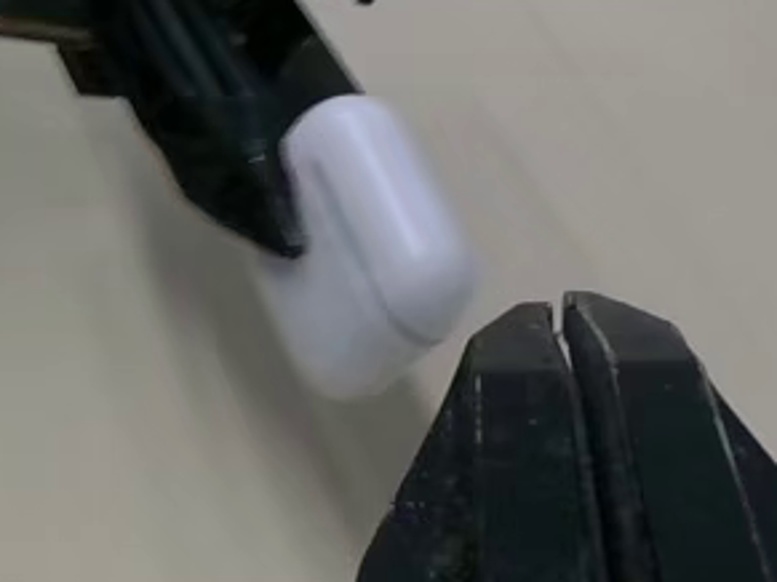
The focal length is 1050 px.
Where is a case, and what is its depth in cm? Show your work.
Pixel: (364, 268)
Opposite edges: (289, 128), (413, 365)
Apparent size = √((413 − 289)² + (365 − 128)²) = 267 px
True size ≈ 5.4 cm
Depth = focal length × true size ÷ apparent size = 1050 × 5.4 ÷ 267 = 21.2 cm
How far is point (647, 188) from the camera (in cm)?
39.8
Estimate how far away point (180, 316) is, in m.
0.310
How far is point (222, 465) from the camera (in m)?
0.278
